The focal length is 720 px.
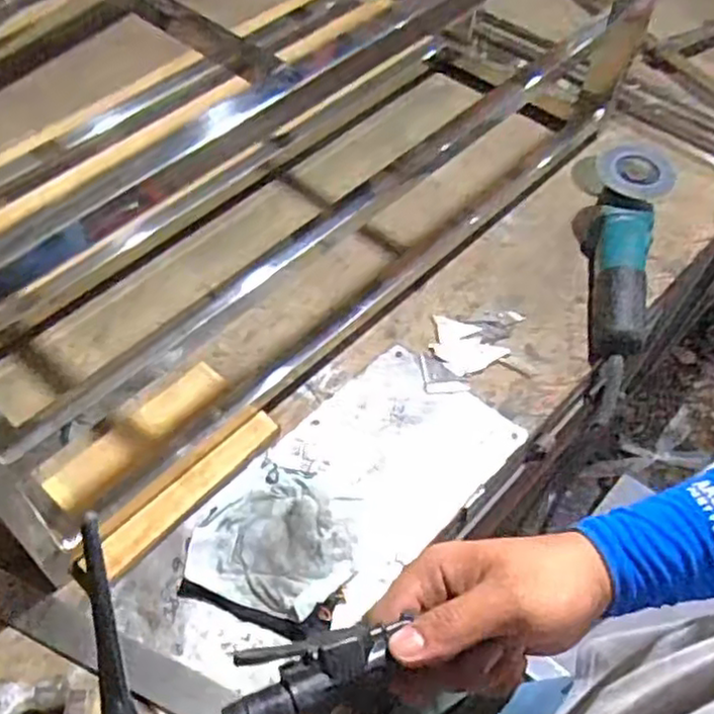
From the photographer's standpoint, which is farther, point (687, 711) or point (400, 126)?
point (400, 126)

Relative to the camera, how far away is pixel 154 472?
0.728 metres

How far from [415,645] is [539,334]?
1.983 feet

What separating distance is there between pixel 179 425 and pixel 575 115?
75.5 cm

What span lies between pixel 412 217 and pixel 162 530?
54.3 cm

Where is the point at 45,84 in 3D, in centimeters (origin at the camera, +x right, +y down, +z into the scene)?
(-44.9, -38.4, 103.8)

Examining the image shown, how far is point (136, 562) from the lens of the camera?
662 mm

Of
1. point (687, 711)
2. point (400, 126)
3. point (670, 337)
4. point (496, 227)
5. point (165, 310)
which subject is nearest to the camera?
point (687, 711)

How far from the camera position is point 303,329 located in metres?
0.883

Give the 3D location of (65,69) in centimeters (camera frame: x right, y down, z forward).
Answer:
(-41.9, -40.4, 103.7)

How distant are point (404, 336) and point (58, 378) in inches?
16.26

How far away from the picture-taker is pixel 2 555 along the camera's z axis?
674 mm

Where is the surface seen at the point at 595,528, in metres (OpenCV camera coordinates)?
(0.134, 0.099, 0.413)

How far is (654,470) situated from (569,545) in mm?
1465

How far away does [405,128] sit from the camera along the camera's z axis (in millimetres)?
1168

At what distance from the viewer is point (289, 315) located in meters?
0.876

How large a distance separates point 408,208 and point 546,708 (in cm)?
63.5

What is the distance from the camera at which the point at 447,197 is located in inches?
40.67

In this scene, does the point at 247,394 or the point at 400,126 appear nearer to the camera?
the point at 247,394

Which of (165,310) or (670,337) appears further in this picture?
(670,337)

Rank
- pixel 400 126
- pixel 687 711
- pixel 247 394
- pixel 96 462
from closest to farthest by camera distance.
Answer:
pixel 687 711 < pixel 96 462 < pixel 247 394 < pixel 400 126

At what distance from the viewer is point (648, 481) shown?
172.3 cm

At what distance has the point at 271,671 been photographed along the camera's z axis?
2.041 feet
